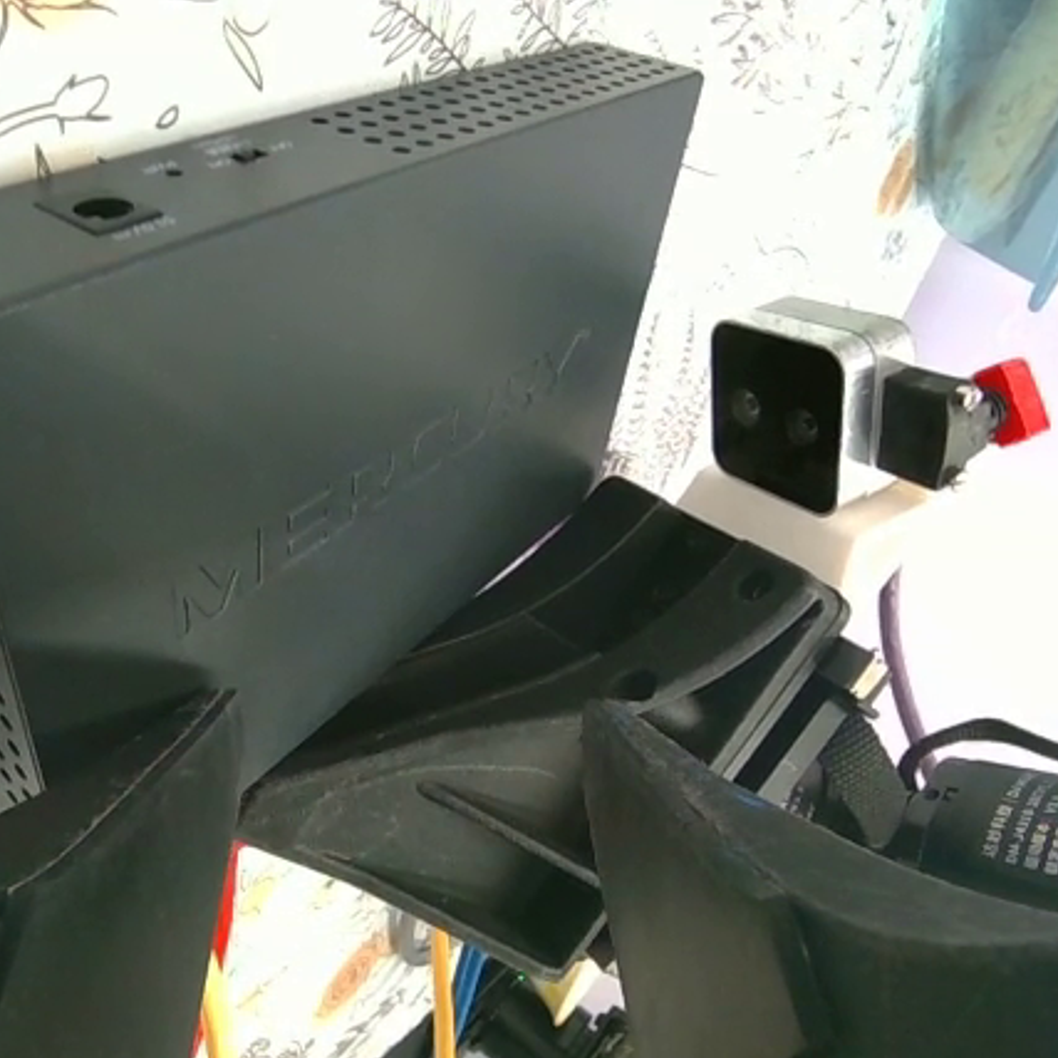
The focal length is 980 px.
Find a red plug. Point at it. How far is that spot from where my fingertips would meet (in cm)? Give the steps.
Where the fingertips would meet: at (407, 716), depth ≈ 14.9 cm
Red plug: at (1007, 380), depth ≈ 20.6 cm
Ahead = object depth − fingertip depth = 20.6 − 14.9 = 5.7 cm
Right of the fingertips ≈ 12.8 cm
Down from the fingertips ≈ -6.5 cm
Distance = √(ahead² + right² + down²) = √(5.7² + 12.8² + (-6.5)²) = 15.4 cm
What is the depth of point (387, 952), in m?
0.397
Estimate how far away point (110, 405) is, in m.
0.105
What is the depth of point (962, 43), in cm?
39.5
